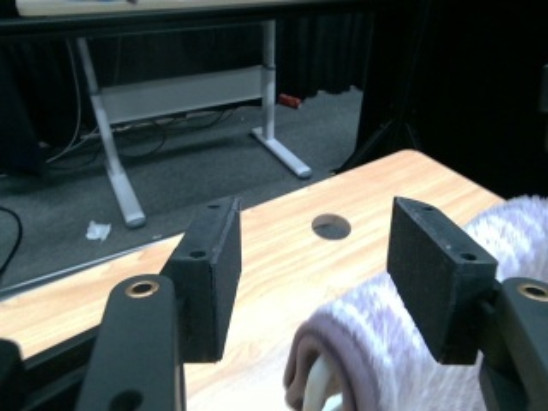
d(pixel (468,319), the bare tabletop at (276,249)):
0.37 m
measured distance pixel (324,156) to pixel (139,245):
1.00 m
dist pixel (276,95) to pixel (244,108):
0.22 m
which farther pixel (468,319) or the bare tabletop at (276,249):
the bare tabletop at (276,249)
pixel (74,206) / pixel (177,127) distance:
0.75 m
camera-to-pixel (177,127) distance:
2.05 m
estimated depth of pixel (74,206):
1.49 m
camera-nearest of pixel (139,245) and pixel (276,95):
pixel (139,245)
